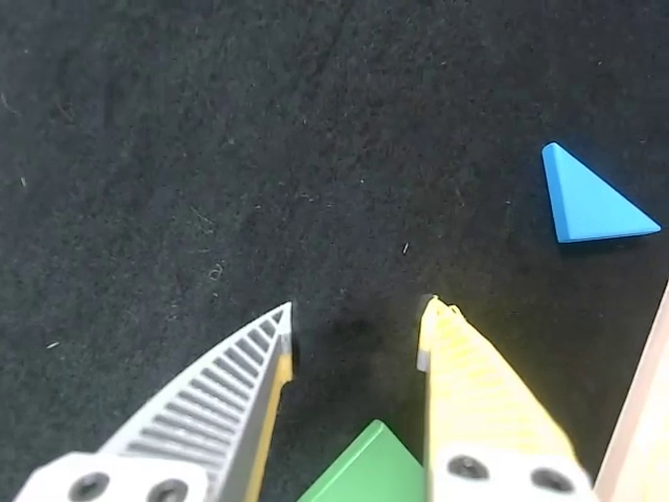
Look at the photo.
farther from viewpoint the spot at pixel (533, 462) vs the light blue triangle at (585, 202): the light blue triangle at (585, 202)
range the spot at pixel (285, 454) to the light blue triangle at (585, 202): 5.1 in
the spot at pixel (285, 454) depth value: 5.9 in
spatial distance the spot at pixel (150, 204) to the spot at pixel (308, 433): 3.6 in
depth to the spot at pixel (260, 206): 6.3 in
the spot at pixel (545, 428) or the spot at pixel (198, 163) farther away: the spot at pixel (198, 163)
